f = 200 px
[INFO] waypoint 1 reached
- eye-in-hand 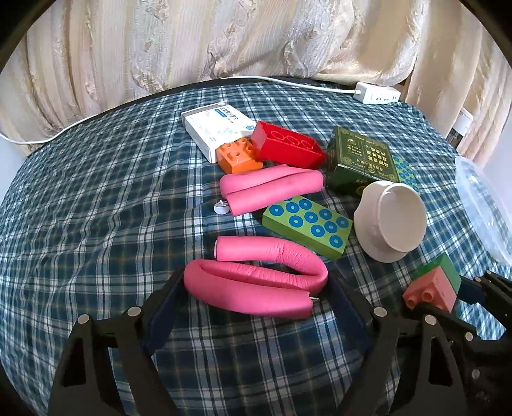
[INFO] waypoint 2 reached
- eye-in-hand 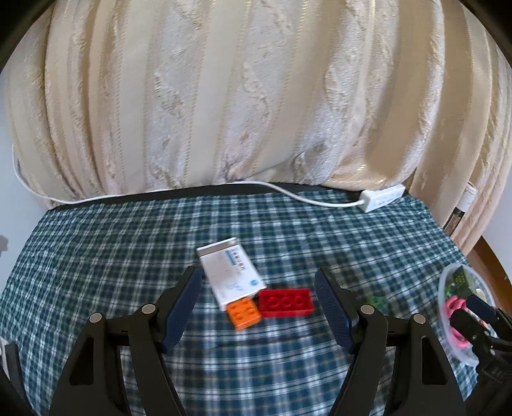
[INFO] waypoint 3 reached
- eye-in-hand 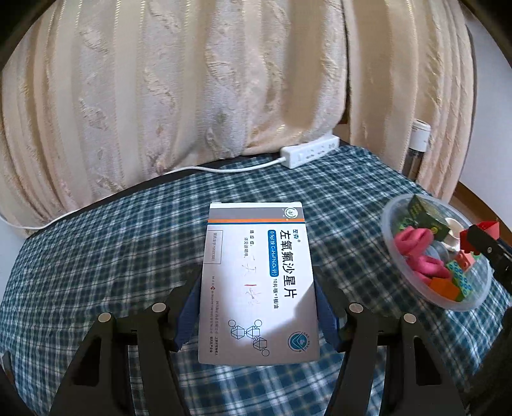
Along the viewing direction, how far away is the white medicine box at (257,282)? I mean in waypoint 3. around 10.2 cm
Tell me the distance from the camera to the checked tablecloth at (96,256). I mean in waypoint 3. around 26.3 cm
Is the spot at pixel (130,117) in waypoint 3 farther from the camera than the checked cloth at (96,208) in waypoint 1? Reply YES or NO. YES
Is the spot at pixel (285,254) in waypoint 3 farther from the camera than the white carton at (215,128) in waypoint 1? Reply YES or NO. NO
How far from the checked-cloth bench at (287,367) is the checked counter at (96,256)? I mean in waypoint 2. around 36.6 cm
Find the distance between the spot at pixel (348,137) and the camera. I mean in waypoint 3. around 53.1 cm
